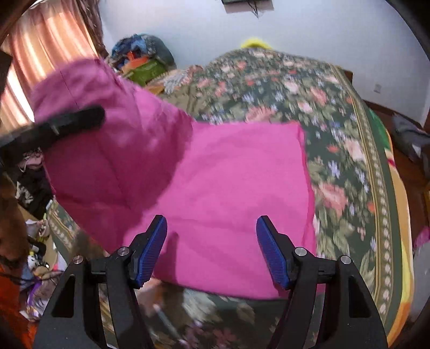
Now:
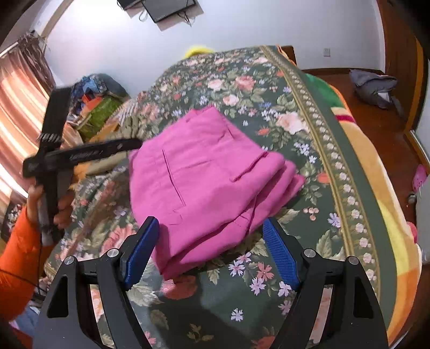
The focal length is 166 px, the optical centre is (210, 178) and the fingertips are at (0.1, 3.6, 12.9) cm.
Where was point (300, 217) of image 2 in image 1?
[355, 234]
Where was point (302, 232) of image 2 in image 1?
[355, 247]
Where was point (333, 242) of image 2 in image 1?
[370, 262]
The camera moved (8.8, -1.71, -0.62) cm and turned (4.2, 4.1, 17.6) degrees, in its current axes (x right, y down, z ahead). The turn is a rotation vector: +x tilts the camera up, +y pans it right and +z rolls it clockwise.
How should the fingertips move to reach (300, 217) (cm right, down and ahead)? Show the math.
Same point in image 1: (355, 234)
Lens distortion: too large to triangulate
Estimated depth ≈ 15.2 cm
Right of the camera ≈ 9.4 cm
Down from the camera ≈ 4.1 cm
Offset = (right, down, depth) - fingertips = (9.4, 4.1, 15.2) - (0.1, 3.6, 12.9) = (9.3, 0.5, 2.3) cm
If I closed now, would that point be between the fingertips? no
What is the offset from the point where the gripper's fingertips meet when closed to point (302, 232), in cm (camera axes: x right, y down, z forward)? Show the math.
Same point in image 1: (355, 247)
Lens distortion: too large to triangulate
Estimated depth ≈ 14.0 cm
Right of the camera ≈ 9.2 cm
Down from the camera ≈ 5.4 cm
Offset = (right, down, depth) - fingertips = (9.2, 5.4, 14.0) - (0.1, 3.6, 12.9) = (9.1, 1.8, 1.1) cm
If I closed now, would that point be between the fingertips? no
